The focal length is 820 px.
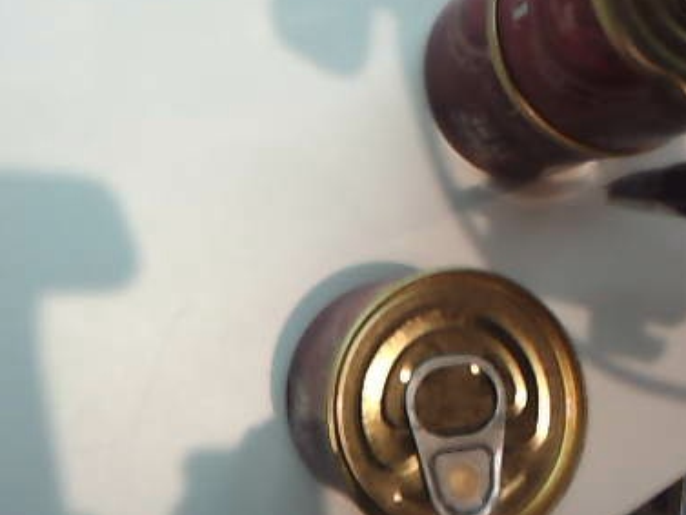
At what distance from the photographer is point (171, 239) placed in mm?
179

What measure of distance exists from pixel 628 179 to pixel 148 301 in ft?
0.408

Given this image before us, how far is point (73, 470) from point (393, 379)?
2.76 inches

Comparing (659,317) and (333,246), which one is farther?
(659,317)

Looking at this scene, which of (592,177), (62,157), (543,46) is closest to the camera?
(543,46)

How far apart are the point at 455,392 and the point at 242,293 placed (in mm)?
53

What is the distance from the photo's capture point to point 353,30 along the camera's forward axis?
0.196 m

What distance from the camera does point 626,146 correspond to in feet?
0.548

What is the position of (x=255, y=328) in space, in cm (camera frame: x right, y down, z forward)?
(-2.0, 1.6, 18.3)

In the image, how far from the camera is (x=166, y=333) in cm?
17.7

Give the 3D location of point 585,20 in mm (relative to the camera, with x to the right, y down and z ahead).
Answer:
(40, -39, 140)

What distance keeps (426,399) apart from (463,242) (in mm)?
54

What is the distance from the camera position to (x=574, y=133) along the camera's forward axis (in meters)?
0.166

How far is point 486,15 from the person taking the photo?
167mm

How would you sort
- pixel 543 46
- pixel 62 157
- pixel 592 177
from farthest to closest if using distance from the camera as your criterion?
pixel 592 177 > pixel 62 157 > pixel 543 46

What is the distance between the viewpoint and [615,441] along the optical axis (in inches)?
8.23

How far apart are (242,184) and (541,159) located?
0.066 m

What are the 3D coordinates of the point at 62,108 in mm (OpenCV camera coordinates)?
(-60, -32, 174)

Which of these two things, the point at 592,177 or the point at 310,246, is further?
the point at 592,177

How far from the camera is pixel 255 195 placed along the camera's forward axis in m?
0.186

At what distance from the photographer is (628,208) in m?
0.214

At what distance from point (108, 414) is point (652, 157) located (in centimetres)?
14.9

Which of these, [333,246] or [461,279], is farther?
[333,246]
